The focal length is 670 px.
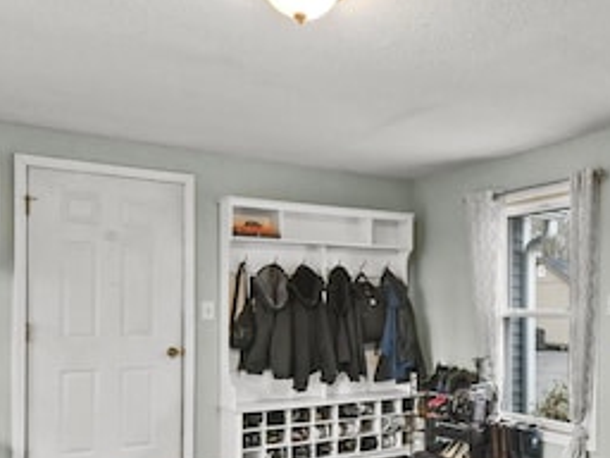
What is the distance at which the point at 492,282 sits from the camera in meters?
5.01

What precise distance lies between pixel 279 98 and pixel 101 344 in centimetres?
214

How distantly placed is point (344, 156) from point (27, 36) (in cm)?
248

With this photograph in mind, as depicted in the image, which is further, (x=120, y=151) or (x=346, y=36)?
(x=120, y=151)

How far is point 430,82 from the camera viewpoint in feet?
11.8

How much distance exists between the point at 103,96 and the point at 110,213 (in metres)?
1.08

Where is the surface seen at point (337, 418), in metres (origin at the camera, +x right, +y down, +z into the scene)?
(0.27, 1.51, 5.27)

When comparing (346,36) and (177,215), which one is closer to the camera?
(346,36)

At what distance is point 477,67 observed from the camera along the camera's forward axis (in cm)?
335

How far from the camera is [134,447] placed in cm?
492

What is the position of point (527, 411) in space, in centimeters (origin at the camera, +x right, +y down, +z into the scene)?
(171, 140, 486)

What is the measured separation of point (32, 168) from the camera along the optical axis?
4.89 meters

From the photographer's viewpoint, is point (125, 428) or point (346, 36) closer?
point (346, 36)

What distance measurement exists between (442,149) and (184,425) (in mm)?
2751

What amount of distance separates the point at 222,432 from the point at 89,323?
1202mm

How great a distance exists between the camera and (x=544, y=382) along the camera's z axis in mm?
4814

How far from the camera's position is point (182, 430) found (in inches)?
199

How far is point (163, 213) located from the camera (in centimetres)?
521

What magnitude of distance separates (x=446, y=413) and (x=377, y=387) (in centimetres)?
75

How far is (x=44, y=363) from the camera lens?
477 cm

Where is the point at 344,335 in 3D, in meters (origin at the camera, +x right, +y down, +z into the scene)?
(0.34, 0.87, 5.45)
